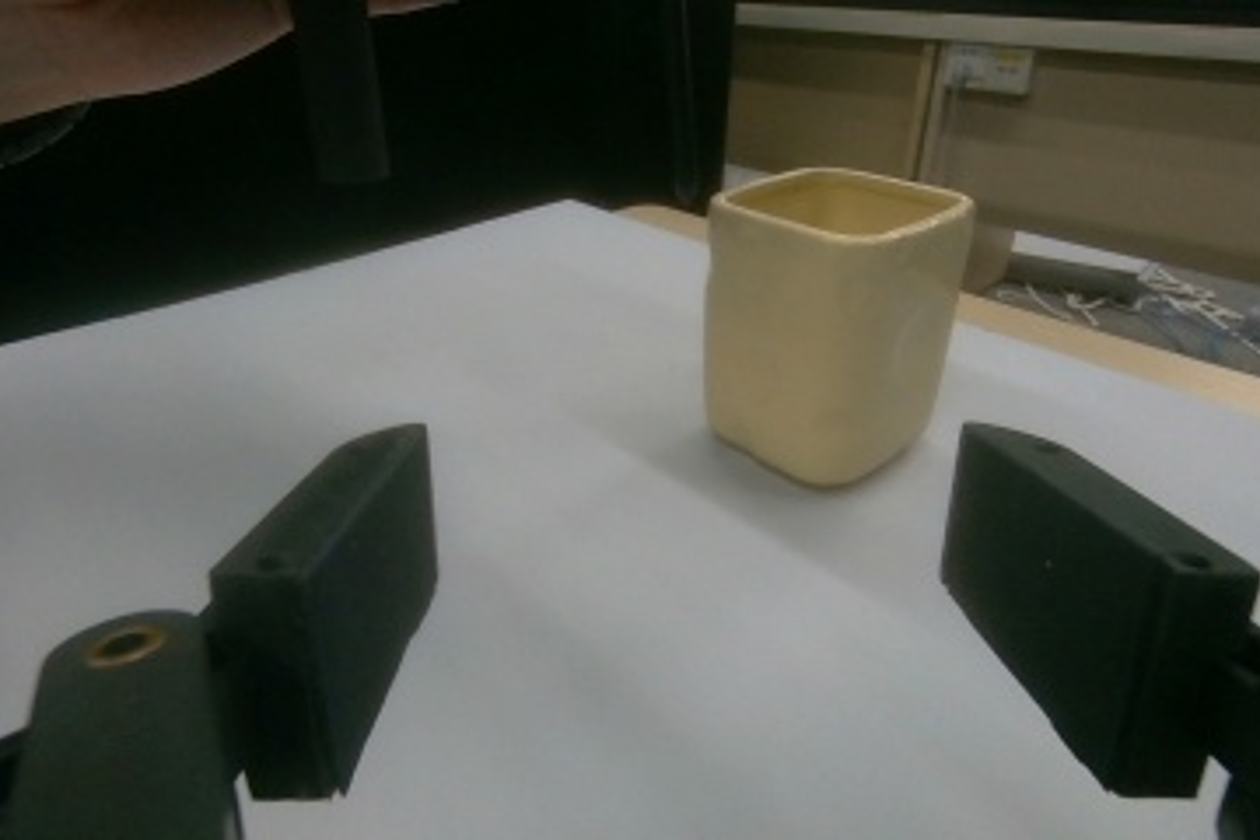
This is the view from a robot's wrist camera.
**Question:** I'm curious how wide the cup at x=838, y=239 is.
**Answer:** 97 millimeters

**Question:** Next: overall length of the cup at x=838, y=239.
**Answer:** 140 millimeters

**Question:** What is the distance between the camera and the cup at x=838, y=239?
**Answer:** 262 millimeters

